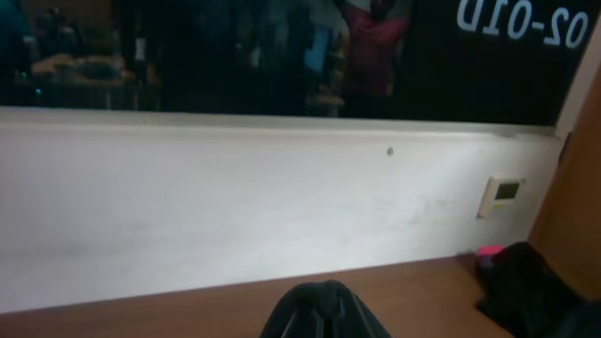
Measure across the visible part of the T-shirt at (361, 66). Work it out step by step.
Real size ≈ 15.3 cm
Opposite edges: (355, 92), (373, 21)
Size in pixels = sqrt((373 - 355)^2 + (92 - 21)^2) = 73 px
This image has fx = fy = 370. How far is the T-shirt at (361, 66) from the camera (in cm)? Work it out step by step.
Distance from the camera = focal length * real size / size in pixels = 370 * 15.3 / 73 = 77.5 cm
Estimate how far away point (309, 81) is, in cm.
79.1
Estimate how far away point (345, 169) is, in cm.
83.6
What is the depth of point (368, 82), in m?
0.843
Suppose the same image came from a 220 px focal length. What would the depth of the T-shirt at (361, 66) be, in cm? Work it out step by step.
Distance from the camera = focal length * real size / size in pixels = 220 * 15.3 / 73 = 46.1 cm
